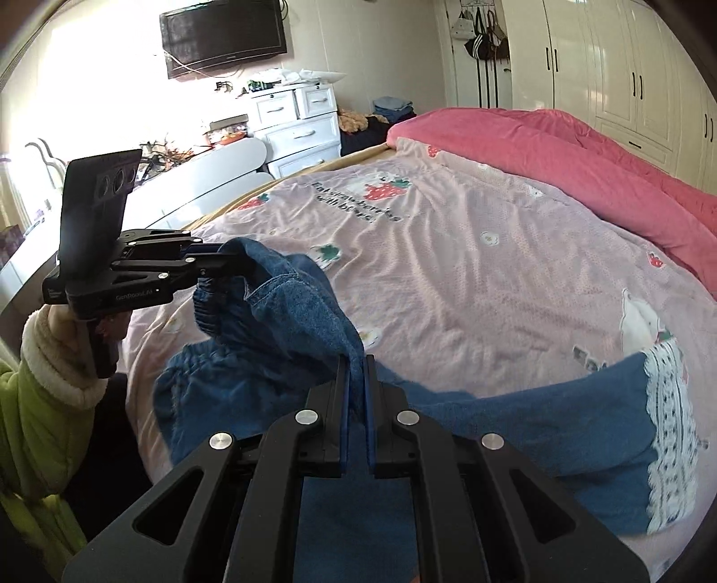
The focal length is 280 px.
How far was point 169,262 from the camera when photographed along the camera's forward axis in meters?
0.159

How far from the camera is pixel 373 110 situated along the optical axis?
2023 millimetres

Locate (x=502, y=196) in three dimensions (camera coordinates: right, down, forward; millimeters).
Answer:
(286, -194, 461)

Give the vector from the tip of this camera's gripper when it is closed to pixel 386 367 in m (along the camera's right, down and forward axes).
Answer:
(0.027, 0.032, 0.122)

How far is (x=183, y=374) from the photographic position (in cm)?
22.6

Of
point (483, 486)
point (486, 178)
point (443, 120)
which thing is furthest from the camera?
point (443, 120)

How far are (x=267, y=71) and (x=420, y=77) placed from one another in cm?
191.3

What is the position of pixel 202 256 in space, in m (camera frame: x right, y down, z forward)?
(-0.111, -0.028, 0.175)

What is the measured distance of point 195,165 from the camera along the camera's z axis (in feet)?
3.382

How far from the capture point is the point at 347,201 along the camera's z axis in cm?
52.3

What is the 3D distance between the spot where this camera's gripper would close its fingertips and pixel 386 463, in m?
0.068

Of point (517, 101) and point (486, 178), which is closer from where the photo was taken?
point (486, 178)

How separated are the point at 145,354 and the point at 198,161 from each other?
1145 mm

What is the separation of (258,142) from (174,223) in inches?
22.80

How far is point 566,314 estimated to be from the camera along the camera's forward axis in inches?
9.91

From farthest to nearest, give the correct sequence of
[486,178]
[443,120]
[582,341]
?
[443,120], [486,178], [582,341]

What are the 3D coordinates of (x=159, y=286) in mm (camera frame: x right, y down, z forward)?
(-123, -5, 139)

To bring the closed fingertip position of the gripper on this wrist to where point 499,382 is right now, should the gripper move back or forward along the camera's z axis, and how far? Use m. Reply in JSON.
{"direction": "forward", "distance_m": 0.088}

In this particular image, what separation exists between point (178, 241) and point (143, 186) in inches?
45.24

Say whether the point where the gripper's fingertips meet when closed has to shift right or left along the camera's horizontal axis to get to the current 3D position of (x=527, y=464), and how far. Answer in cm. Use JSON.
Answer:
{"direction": "right", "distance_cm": 4.4}

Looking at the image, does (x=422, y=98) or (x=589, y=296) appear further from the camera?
(x=422, y=98)

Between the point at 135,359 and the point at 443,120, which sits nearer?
the point at 135,359

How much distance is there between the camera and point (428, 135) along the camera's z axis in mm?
697

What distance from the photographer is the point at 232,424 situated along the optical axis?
192mm

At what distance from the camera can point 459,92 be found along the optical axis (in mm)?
2451

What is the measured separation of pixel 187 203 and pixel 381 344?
4.062 ft

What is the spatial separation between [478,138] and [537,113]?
72.9 cm
